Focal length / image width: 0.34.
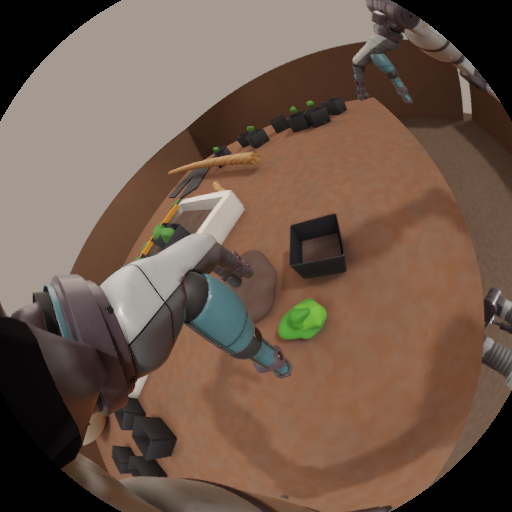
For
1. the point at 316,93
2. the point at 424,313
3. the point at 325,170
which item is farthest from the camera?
the point at 316,93

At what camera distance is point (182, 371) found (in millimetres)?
564

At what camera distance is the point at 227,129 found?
3.46 meters

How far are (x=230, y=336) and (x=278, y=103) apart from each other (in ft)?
13.16

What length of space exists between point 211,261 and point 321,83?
3.79 meters

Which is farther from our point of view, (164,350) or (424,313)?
(424,313)

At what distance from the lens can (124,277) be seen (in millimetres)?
62

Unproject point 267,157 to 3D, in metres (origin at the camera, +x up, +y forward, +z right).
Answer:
(0.764, 1.202, 0.089)

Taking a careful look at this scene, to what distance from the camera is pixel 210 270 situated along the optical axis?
0.14m

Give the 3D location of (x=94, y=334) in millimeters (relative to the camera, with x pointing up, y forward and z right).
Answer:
(-25, 35, -52)

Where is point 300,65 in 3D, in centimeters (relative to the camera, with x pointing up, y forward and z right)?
(337.6, 166.8, 78.9)

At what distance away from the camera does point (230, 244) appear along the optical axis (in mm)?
827

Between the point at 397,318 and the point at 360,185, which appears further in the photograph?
the point at 360,185

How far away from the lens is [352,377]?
11.67 inches

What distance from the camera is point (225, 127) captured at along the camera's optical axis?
3.41 m

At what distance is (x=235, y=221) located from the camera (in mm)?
904

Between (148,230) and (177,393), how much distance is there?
2.27 m

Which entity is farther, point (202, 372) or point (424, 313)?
point (202, 372)

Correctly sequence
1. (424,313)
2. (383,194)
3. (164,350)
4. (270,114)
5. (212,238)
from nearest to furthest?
(164,350) → (212,238) → (424,313) → (383,194) → (270,114)

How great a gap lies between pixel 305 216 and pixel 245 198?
0.47 metres

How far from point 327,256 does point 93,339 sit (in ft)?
1.73

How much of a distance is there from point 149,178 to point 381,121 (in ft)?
13.20

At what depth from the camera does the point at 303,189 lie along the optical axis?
2.478 feet
